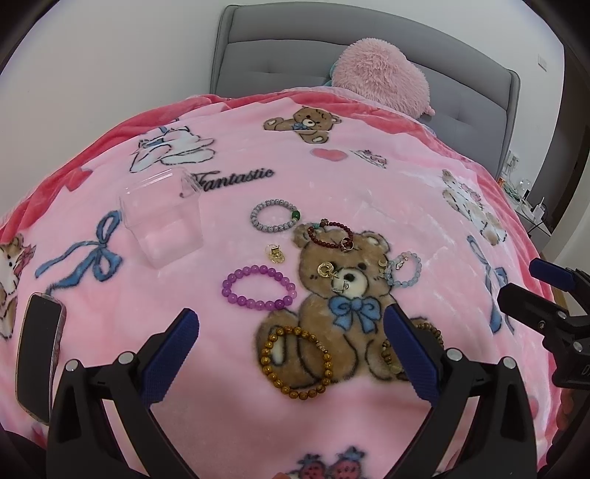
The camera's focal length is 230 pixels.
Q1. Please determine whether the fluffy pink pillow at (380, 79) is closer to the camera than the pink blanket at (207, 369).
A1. No.

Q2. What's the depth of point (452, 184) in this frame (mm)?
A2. About 479 mm.

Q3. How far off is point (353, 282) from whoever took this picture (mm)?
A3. About 248 mm.

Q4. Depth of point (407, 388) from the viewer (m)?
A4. About 0.162 m.

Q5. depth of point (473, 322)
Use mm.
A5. About 209 mm.

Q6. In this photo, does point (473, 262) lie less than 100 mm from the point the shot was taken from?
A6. No.

